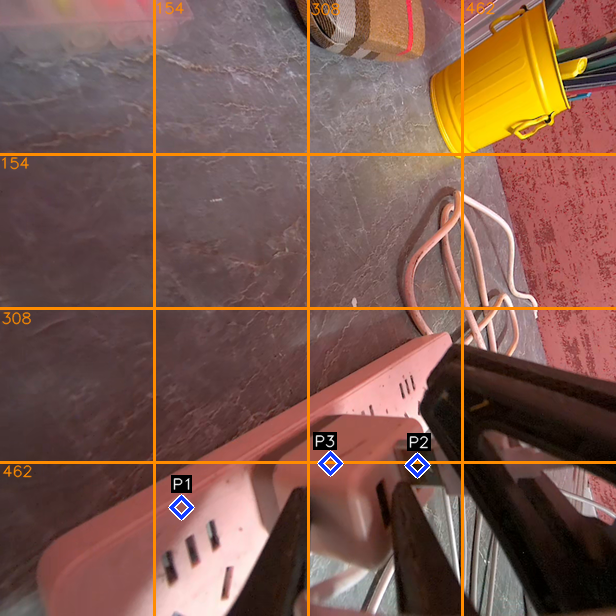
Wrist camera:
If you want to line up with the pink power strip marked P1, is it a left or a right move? left
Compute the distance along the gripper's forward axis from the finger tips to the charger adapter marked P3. 0.6 centimetres
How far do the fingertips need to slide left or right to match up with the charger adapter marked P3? 0.6 centimetres to the left
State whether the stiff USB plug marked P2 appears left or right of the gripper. right
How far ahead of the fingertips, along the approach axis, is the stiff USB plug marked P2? 0.7 centimetres
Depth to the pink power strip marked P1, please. 9.8 centimetres
